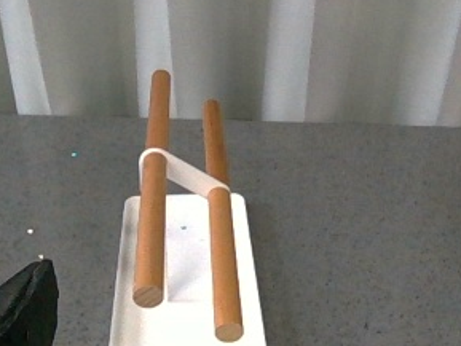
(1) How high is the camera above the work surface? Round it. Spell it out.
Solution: thirty-five centimetres
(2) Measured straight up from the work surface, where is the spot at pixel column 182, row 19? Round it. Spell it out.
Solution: thirteen centimetres
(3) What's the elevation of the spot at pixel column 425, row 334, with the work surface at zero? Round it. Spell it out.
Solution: zero centimetres
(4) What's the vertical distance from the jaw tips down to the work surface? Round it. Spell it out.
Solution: twenty-eight centimetres
